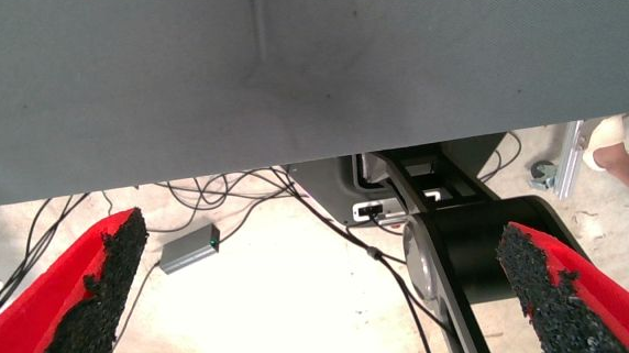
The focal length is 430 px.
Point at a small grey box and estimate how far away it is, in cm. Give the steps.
Location: (197, 245)
Edge pixels: (160, 261), (219, 236)
Size in pixels = sqrt((219 - 160)**2 + (261 - 236)**2) = 64 px
Physical size ~ 22.2 cm
Distance = focal length * physical size / size in pixels = 430 * 22.2 / 64 = 149.2 cm
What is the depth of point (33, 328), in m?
0.064
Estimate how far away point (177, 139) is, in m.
0.235
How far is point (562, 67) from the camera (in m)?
0.231
